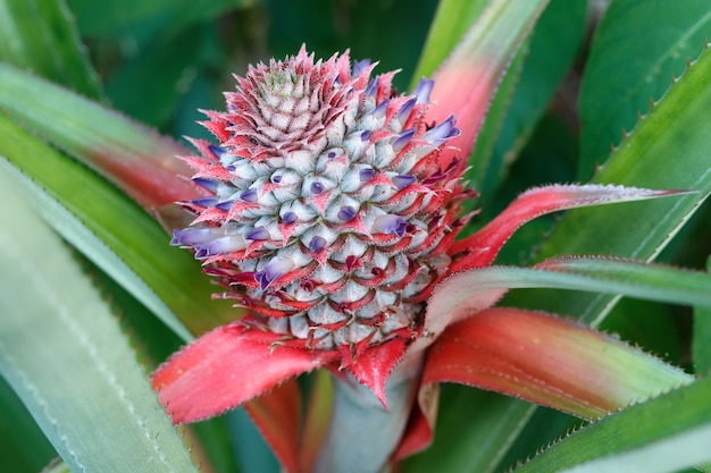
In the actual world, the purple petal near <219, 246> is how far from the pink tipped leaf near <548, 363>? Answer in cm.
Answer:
10.6
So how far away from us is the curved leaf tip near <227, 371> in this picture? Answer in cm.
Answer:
35.2
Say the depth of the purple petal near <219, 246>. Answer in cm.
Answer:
33.8
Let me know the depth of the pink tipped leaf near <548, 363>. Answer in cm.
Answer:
34.6
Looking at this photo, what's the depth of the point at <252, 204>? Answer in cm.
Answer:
32.7
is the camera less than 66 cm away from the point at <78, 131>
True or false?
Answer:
True.
